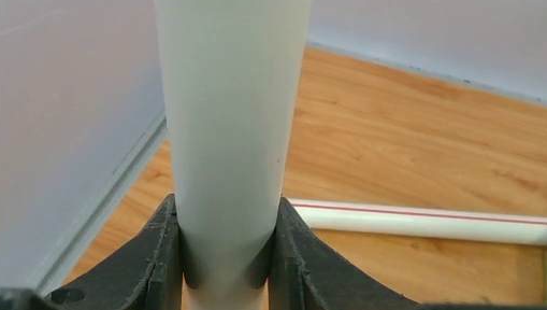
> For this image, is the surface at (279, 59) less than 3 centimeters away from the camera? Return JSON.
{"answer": false}
